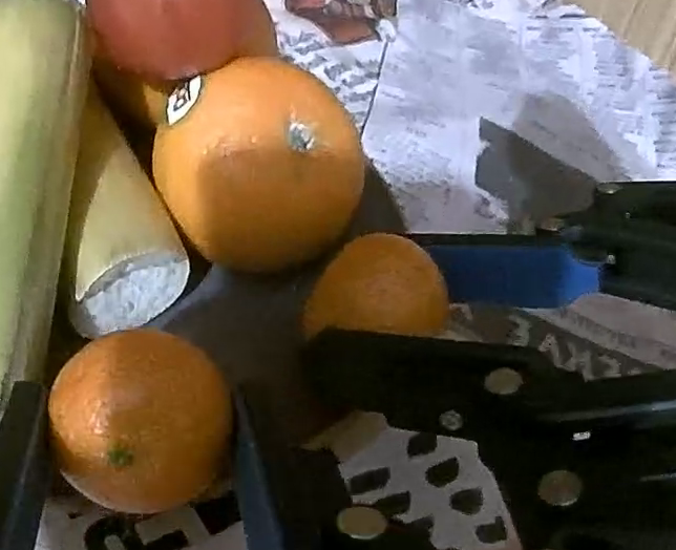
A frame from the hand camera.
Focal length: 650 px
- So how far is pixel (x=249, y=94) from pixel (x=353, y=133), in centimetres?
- 3.5 centimetres
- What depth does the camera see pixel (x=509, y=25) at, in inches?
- 16.9 inches
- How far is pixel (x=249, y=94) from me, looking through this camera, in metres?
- 0.168 metres
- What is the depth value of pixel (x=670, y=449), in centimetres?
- 9.8 centimetres
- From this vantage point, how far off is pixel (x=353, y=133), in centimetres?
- 18.7 centimetres
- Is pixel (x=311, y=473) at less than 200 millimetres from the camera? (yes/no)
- yes
